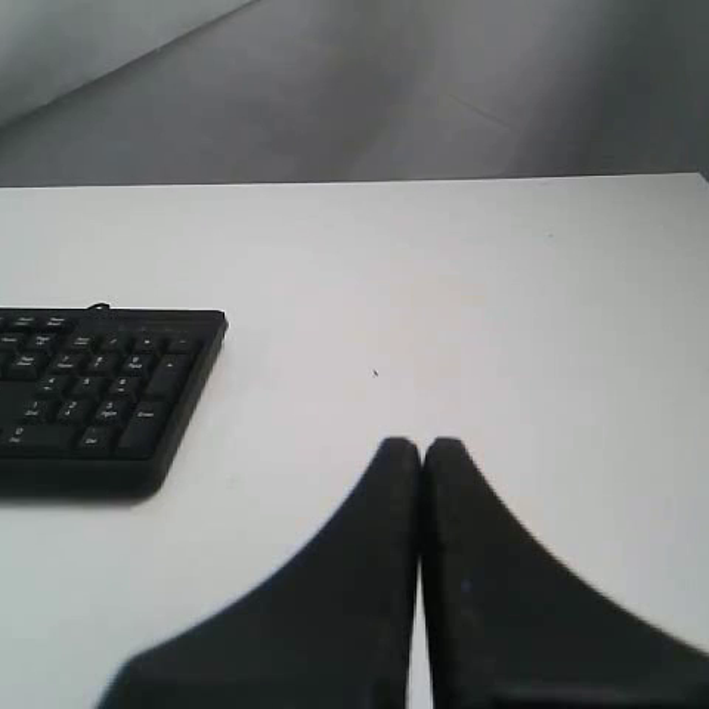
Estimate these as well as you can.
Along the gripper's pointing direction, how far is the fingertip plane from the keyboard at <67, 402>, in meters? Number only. 0.243
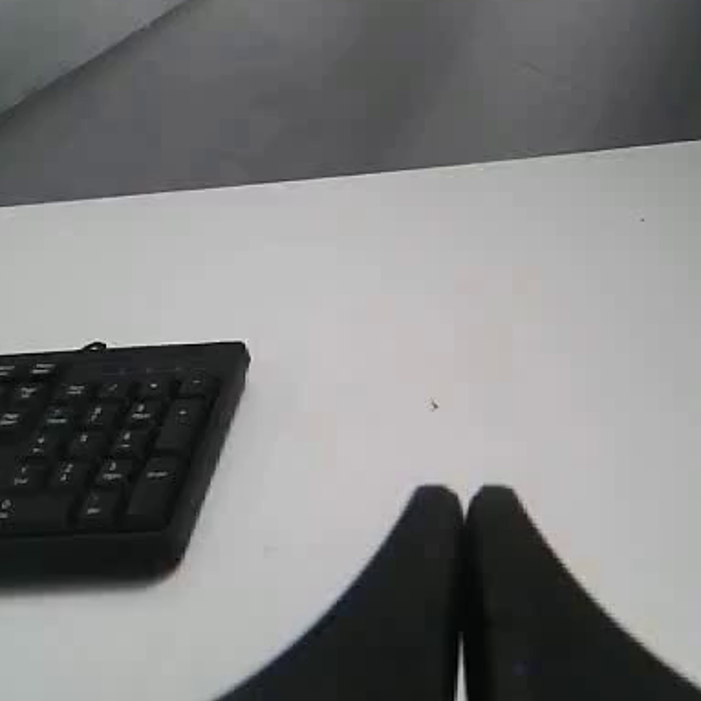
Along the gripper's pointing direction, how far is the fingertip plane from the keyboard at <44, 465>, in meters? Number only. 0.245
